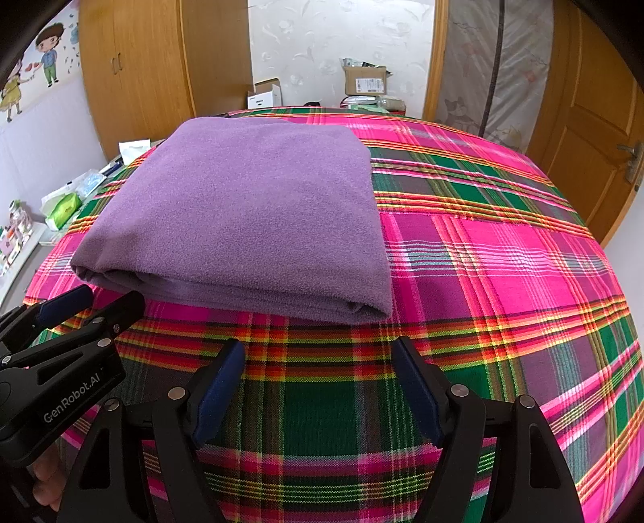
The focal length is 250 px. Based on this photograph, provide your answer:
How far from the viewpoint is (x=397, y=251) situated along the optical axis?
0.161m

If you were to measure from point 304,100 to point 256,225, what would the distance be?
55.73 inches

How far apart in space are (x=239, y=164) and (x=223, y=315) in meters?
0.096

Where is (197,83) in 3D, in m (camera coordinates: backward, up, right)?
(-0.696, 0.794, -0.507)

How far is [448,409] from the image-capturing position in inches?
2.55

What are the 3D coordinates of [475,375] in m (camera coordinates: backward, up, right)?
(-0.106, -0.052, 0.081)

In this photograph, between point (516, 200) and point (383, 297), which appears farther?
point (516, 200)

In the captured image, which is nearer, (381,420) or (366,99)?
(381,420)

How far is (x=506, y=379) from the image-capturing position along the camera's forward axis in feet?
0.332

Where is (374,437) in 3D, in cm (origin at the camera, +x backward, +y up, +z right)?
(-9.1, -7.1, 2.3)

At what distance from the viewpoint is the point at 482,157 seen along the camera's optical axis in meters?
0.293

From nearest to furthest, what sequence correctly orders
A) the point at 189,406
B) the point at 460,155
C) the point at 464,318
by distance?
1. the point at 189,406
2. the point at 464,318
3. the point at 460,155

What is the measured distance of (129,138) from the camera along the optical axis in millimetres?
837

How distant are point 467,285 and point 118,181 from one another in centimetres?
42.7

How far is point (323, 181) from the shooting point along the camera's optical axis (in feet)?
0.435

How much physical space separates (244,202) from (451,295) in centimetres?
12.9

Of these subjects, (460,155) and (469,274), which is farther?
(460,155)

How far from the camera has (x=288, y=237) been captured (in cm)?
10.9

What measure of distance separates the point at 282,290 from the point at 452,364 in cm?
9.3

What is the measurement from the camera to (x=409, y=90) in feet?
3.177

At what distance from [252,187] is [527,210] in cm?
29.1

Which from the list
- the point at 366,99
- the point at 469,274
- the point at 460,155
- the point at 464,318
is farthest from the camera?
the point at 366,99

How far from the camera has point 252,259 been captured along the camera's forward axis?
0.338ft
